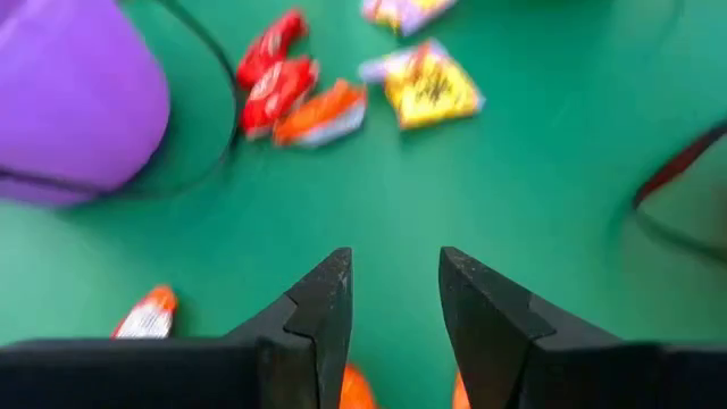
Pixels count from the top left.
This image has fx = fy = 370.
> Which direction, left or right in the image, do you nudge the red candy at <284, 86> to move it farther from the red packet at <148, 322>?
Right
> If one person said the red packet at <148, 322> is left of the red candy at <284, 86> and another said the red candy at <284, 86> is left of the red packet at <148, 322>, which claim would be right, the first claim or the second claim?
The first claim
